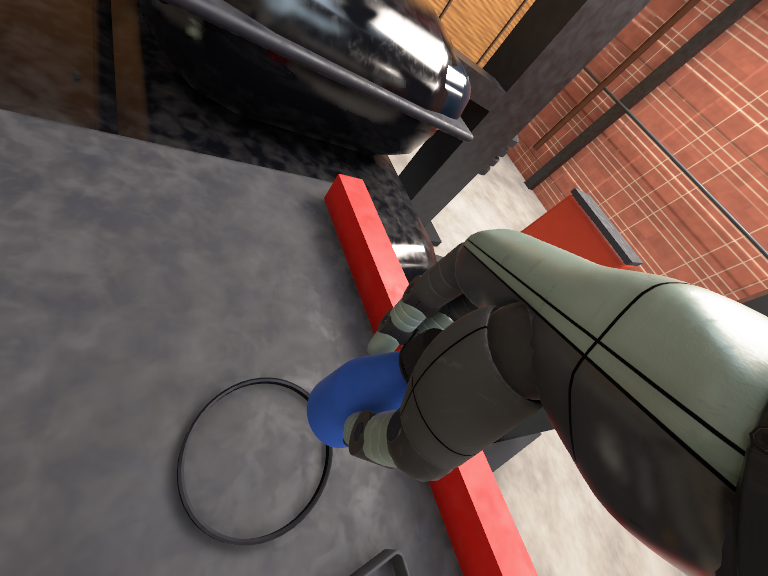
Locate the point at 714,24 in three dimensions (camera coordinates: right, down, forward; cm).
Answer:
(361.2, -287.9, 343.2)

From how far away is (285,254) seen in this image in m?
0.538

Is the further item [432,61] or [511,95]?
[511,95]

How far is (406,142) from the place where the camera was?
3.366 feet

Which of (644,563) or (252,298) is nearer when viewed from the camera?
(252,298)

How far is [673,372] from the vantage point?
0.054 m

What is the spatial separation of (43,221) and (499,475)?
1.932 metres

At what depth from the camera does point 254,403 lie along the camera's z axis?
0.390m

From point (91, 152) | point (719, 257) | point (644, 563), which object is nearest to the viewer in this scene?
point (91, 152)

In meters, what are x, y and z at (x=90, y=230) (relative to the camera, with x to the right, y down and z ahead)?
(-0.362, -0.071, 0.387)

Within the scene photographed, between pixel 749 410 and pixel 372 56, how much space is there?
0.916m

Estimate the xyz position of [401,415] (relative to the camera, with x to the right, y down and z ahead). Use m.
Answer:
(0.006, 0.046, 0.114)

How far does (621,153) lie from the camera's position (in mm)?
4208

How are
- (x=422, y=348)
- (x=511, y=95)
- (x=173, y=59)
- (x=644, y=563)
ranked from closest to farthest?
(x=422, y=348), (x=173, y=59), (x=511, y=95), (x=644, y=563)

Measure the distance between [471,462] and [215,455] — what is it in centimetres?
32.9

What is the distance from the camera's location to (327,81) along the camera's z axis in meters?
0.746

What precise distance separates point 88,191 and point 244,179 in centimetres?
22.2

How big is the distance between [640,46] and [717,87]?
99.4 cm

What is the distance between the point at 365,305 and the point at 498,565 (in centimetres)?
40.1

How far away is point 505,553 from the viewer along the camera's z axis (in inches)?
15.69

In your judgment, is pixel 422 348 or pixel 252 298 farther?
pixel 252 298

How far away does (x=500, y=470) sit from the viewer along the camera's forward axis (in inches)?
65.34

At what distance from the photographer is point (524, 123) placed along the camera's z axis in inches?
68.88
